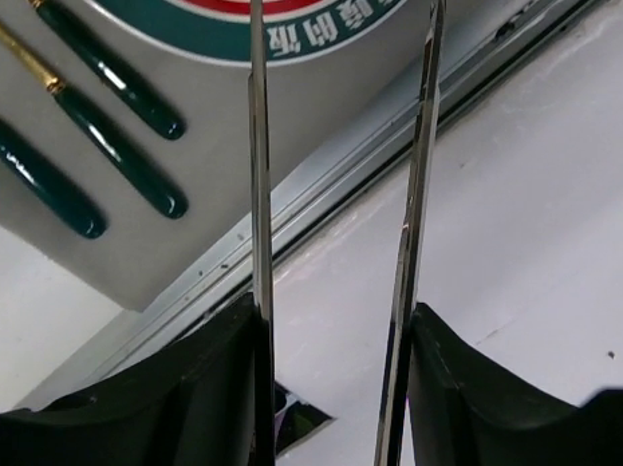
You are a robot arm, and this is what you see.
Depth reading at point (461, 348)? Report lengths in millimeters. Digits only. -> 100
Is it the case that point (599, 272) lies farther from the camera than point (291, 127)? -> yep
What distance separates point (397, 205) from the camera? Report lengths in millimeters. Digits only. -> 315
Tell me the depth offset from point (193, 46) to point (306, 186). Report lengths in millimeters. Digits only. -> 59
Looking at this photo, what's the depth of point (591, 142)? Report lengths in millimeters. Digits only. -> 306
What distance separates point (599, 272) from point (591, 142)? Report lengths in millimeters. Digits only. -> 100
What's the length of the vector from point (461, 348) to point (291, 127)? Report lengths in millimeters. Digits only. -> 203
